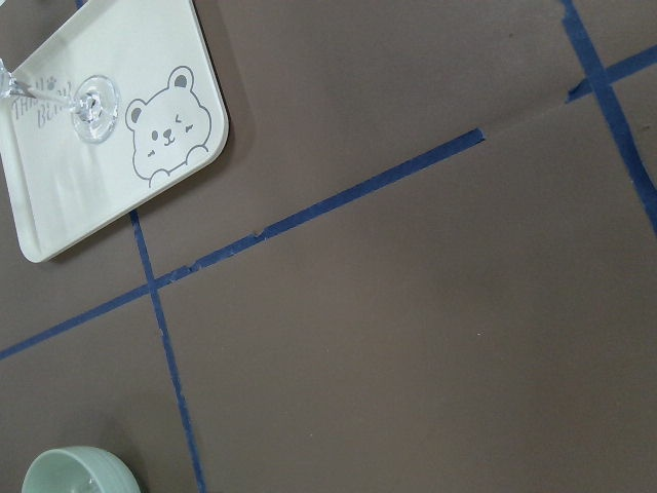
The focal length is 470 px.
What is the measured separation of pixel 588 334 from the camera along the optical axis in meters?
0.284

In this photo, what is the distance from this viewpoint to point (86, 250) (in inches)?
19.58

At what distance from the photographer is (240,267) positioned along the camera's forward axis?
0.404 meters

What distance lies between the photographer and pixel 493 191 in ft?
1.018

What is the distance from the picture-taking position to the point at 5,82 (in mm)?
402

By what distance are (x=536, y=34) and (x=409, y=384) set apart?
0.806ft

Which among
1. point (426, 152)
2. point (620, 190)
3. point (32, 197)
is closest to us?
point (620, 190)

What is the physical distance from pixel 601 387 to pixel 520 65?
20.4 cm

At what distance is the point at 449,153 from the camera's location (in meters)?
0.324

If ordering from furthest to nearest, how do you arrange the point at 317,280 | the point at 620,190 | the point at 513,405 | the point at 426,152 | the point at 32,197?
the point at 32,197
the point at 317,280
the point at 426,152
the point at 513,405
the point at 620,190

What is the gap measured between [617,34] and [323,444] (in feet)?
1.111

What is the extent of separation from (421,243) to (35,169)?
457mm

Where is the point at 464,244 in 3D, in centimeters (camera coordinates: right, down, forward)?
(9.0, 0.0, 31.8)

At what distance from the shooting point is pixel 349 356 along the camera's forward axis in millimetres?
357

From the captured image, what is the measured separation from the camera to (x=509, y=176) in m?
0.306

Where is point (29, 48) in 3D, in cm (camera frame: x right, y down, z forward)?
(-34.8, -22.7, 54.7)

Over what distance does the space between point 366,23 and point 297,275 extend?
0.652 feet

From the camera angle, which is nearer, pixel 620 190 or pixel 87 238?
pixel 620 190

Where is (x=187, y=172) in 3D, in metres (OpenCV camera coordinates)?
(-0.125, -0.064, 0.417)

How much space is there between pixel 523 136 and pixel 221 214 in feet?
0.816

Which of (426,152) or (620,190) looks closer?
(620,190)

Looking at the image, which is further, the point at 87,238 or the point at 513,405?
the point at 87,238

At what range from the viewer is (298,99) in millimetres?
380
